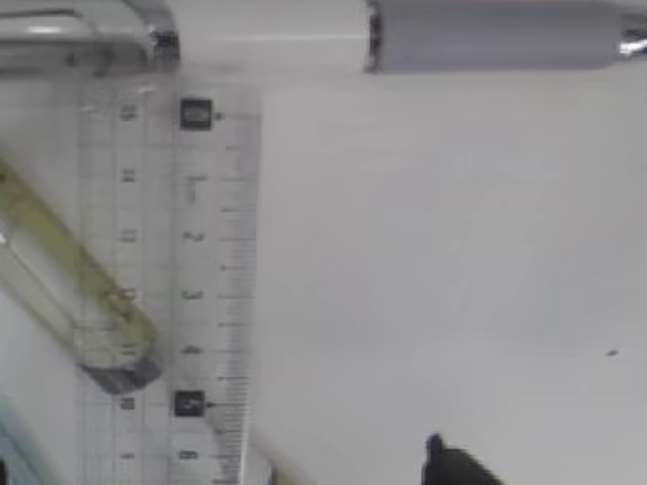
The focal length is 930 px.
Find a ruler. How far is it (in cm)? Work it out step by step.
Pixel: (167, 146)
Endpoints: (80, 415), (245, 415)
Size in the image = 245 - 80 = 165 px
Actual size ≈ 3.0 cm
Distance from the camera = focal length × actual size / size in the image = 930 × 3.0 / 165 = 16.9 cm
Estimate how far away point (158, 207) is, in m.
0.158
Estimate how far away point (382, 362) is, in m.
0.170
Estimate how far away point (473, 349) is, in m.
0.170
